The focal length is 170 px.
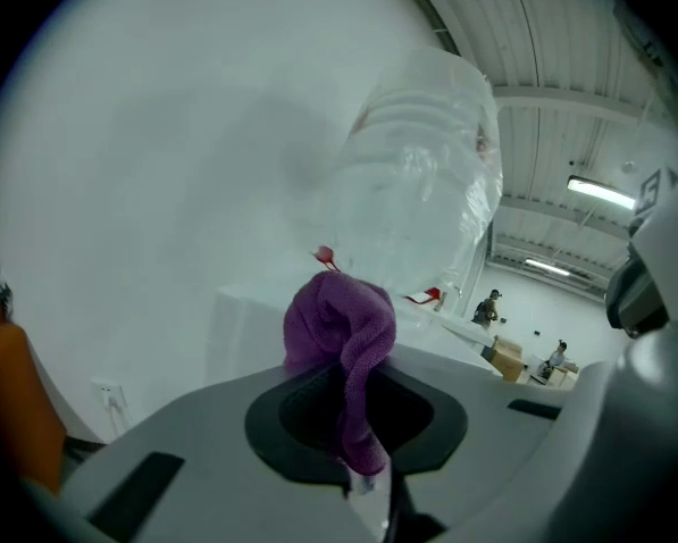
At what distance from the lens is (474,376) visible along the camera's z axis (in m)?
0.118

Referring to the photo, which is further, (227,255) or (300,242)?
(300,242)

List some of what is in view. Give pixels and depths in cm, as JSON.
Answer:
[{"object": "purple cloth", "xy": [337, 322], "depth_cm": 9.9}]

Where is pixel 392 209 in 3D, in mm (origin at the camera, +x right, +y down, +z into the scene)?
(55, -64, 165)

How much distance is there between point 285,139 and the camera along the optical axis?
32.4 centimetres

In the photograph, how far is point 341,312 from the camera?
9.8 cm

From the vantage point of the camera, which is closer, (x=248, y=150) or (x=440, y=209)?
(x=440, y=209)

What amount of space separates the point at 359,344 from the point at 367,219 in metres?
0.128

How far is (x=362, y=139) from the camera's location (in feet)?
0.629

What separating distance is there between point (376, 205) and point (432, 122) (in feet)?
0.457

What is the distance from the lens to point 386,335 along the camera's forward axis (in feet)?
0.303

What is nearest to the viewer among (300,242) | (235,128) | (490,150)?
(490,150)

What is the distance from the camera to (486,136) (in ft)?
0.468

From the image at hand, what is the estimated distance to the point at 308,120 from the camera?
33.7cm

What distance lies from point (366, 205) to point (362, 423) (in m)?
0.189

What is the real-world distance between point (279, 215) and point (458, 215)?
0.351 m

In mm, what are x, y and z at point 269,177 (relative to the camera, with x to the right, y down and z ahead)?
(-154, -204, 334)

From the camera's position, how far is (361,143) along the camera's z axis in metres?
0.191
